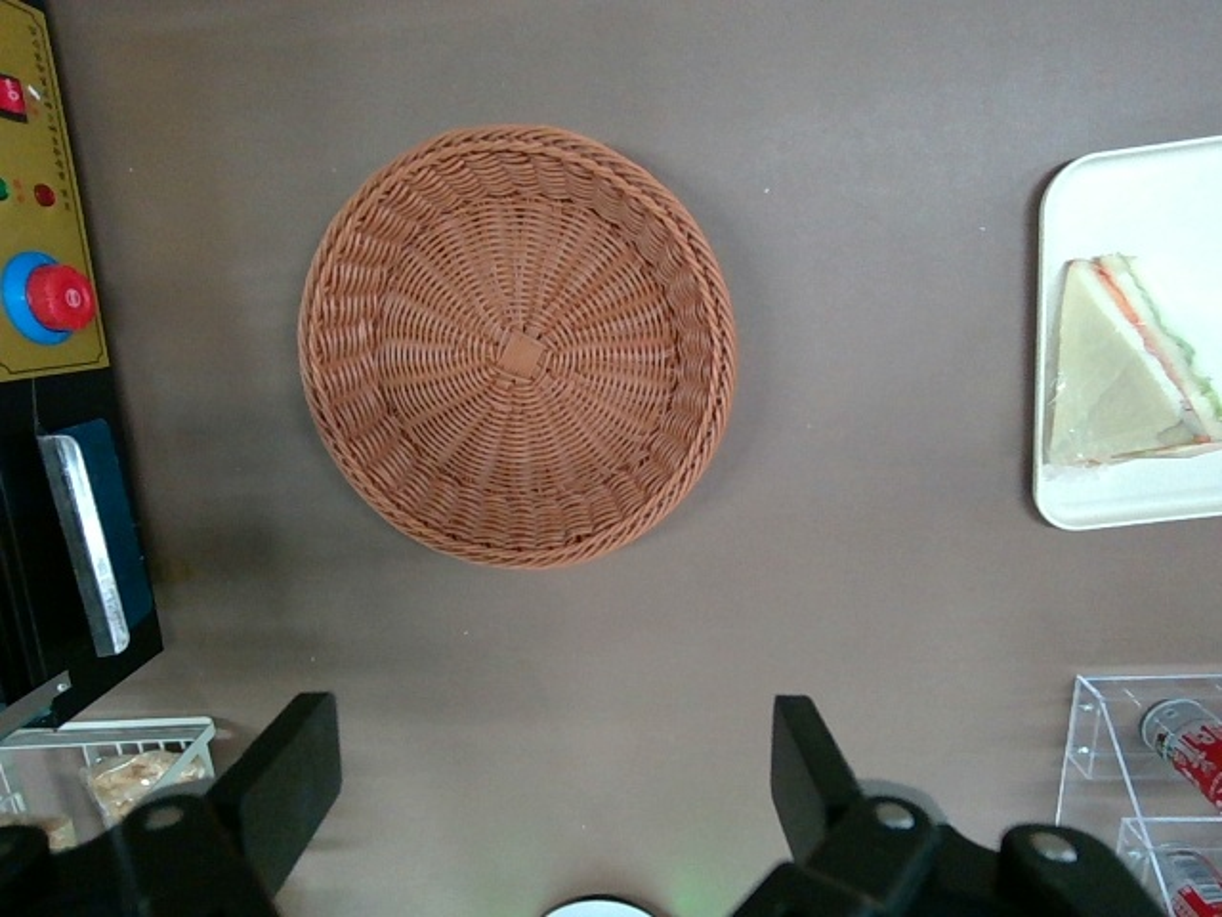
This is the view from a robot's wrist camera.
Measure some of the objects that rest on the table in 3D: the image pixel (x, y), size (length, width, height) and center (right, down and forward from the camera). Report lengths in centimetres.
1. brown wicker basket: [518, 344]; [28.4, 28.1, 5.6]; [-6.3, -7.0, 51.6] cm

